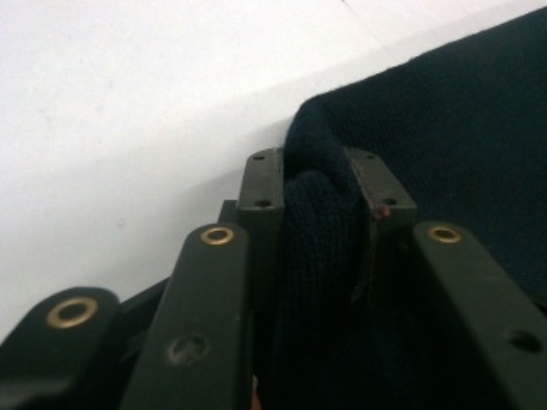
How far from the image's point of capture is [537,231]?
0.368 ft

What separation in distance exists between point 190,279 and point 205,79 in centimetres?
8.8

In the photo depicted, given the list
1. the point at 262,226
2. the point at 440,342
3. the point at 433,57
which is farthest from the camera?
the point at 433,57

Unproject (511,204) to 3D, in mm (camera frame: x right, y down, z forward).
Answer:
(77, 0, 115)

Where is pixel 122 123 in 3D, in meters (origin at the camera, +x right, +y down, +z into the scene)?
(-0.047, -0.025, 0.117)

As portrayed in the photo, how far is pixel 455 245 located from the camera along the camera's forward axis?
0.230 feet

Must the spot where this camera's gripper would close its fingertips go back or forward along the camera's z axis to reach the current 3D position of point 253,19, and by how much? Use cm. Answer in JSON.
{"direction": "forward", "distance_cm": 4.2}

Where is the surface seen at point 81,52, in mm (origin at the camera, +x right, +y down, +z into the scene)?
(-65, -52, 127)

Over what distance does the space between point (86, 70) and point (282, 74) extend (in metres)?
0.067

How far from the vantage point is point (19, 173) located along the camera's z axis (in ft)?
0.343

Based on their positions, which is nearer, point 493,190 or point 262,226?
point 262,226

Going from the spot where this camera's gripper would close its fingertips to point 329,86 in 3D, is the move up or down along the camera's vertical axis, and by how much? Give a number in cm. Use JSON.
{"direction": "up", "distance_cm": 4.0}

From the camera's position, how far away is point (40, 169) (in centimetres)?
10.6

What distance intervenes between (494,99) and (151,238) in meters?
0.128

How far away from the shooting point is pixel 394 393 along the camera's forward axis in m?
0.081

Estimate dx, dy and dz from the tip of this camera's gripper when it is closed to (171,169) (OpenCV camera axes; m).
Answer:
(-0.040, -0.006, 0.005)

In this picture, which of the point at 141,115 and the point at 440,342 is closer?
the point at 440,342

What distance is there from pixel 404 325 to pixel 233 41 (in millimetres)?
117

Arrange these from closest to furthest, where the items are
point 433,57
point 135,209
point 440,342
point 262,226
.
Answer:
1. point 440,342
2. point 262,226
3. point 135,209
4. point 433,57

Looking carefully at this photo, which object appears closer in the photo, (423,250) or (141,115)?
(423,250)

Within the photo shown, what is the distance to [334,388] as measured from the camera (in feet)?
0.275

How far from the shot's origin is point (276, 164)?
3.97 inches

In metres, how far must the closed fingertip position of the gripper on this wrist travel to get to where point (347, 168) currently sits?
0.016

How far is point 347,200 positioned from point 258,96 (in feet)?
0.204

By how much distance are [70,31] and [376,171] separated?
11.5cm

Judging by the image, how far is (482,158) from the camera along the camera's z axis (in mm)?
121

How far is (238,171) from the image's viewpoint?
11.6cm
